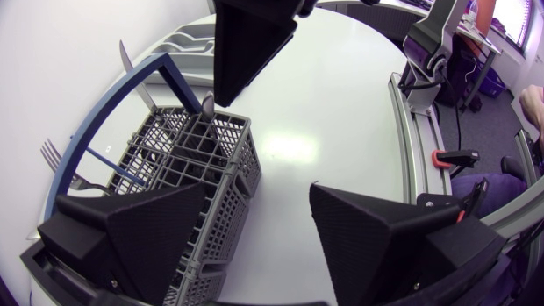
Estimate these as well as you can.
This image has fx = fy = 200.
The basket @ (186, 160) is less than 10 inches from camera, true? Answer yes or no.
yes
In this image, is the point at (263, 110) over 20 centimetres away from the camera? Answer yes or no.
yes
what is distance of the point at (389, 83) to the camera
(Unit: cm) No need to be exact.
Its depth is about 37 centimetres.
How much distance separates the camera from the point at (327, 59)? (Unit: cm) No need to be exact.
The point at (327, 59) sits about 45 centimetres away.
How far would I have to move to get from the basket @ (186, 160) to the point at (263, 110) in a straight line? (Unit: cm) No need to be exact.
That's roughly 22 centimetres.
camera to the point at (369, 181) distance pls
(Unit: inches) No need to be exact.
The point at (369, 181) sits about 11 inches away.
